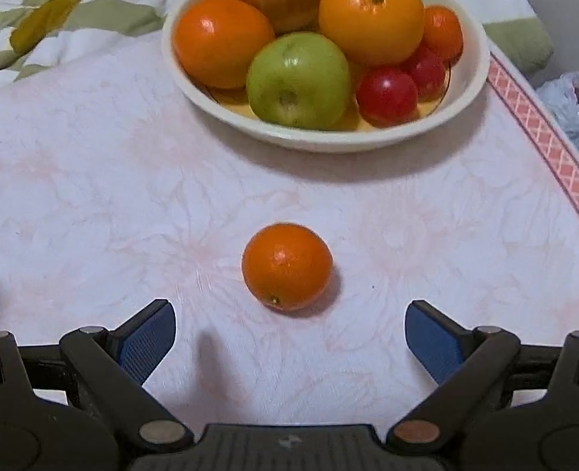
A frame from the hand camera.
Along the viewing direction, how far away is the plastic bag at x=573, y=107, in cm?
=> 59.3
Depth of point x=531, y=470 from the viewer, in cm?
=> 4.6
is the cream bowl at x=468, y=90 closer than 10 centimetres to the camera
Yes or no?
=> no
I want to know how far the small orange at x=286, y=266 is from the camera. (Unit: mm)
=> 169
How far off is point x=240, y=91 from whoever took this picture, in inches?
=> 9.6
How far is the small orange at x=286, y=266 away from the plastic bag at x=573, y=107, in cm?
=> 67.7
